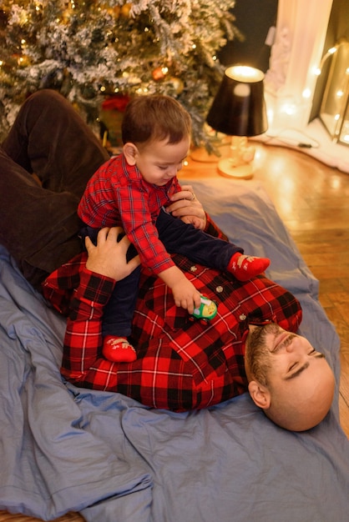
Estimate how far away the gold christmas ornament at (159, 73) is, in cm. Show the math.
Endpoints: (151, 72), (167, 72)
Real size ~ 7.8 cm
Size in pixels = 167 - 151 = 16 px
Focal length ~ 500 px
Distance = focal length * real size / size in pixels = 500 * 7.8 / 16 = 243.8 cm
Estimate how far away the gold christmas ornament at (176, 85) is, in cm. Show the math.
Endpoints: (172, 77), (180, 93)
Real size ~ 8.9 cm
Size in pixels = sqrt((180 - 172)**2 + (93 - 77)**2) = 18 px
Distance = focal length * real size / size in pixels = 500 * 8.9 / 18 = 247.2 cm
